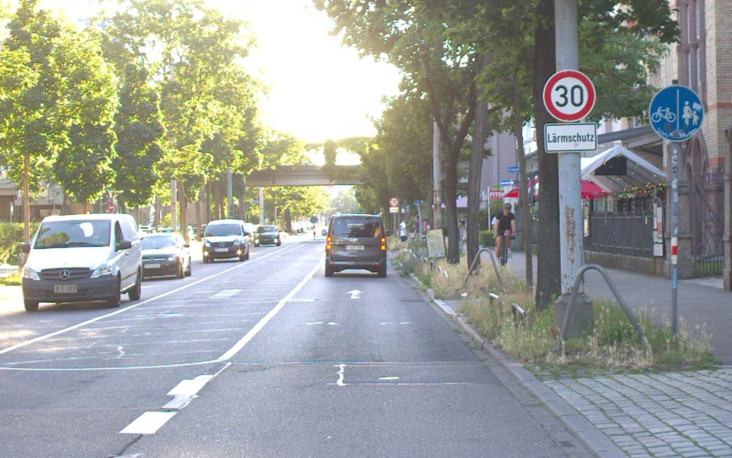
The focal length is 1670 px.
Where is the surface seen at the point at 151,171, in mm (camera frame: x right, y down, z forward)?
(-9018, -2394, 70026)

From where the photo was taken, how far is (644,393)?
13844 millimetres

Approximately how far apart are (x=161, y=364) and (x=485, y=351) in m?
3.90

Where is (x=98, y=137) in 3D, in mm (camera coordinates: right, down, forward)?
(-9247, -3129, 57647)

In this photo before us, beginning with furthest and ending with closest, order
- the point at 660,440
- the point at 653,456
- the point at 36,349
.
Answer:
1. the point at 36,349
2. the point at 660,440
3. the point at 653,456

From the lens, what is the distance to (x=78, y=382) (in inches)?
632

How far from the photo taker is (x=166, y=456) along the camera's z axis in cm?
1086

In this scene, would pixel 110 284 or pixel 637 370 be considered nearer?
pixel 637 370

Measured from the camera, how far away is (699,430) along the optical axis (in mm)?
11578

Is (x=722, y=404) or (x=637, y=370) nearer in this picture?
(x=722, y=404)

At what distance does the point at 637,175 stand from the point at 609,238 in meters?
14.1

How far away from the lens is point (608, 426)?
1215 cm

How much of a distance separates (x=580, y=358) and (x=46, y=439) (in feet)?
23.4

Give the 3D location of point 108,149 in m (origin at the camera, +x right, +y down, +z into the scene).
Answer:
(-8.89, -2.73, 57.51)

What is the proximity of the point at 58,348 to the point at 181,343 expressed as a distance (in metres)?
1.58

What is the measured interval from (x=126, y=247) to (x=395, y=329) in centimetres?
1120

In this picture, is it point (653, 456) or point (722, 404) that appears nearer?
point (653, 456)

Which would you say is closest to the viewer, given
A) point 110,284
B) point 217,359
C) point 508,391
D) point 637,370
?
point 508,391

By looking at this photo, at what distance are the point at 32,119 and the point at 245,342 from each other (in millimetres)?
26979

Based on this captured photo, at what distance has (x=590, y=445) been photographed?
1140 centimetres

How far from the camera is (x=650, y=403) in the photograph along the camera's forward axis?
1330 cm

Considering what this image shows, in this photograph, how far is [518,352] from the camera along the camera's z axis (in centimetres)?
1880

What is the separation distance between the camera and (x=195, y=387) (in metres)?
15.5
